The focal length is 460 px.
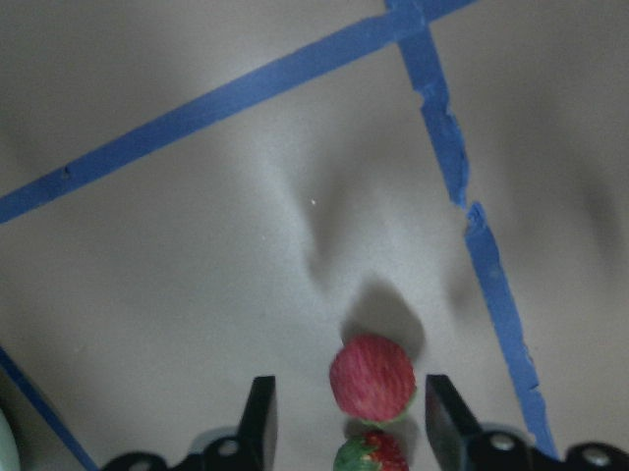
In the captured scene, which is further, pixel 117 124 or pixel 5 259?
pixel 5 259

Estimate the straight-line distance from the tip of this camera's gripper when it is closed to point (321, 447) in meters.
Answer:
0.07

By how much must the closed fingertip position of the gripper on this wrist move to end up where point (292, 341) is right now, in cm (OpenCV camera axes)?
(-2.2, -1.3, 3.4)

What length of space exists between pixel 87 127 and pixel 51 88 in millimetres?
18

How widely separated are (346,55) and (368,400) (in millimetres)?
123

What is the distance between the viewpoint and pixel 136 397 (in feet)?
0.74

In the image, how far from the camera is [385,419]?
0.18 metres

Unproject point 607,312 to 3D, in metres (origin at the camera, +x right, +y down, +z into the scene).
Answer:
(0.106, 0.027, 0.165)

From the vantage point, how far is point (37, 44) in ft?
0.52

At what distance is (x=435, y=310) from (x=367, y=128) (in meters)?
0.07

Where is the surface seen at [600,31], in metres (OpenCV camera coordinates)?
(0.081, -0.059, 0.129)

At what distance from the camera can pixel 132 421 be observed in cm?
23.5

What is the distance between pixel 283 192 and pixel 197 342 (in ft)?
0.28

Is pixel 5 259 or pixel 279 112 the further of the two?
pixel 5 259

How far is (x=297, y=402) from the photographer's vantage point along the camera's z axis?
8.23 inches

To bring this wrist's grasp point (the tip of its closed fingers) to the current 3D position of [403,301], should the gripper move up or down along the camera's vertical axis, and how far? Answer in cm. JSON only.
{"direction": "up", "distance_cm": 3.3}

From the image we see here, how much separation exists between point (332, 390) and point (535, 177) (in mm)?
112

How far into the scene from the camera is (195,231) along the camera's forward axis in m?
0.18

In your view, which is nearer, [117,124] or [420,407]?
[117,124]

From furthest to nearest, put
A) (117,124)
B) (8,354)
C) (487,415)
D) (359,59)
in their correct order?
(8,354), (487,415), (117,124), (359,59)

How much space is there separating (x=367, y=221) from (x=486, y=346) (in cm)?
7.0

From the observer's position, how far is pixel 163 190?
175 millimetres

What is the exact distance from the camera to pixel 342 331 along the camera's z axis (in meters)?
0.19

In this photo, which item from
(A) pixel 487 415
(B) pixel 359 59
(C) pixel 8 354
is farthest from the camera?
(C) pixel 8 354

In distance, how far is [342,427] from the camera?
0.691 ft

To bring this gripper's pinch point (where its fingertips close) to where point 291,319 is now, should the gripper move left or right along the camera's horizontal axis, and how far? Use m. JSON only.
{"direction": "left", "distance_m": 0.022}

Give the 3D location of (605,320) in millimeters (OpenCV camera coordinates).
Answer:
(106, 31, 166)
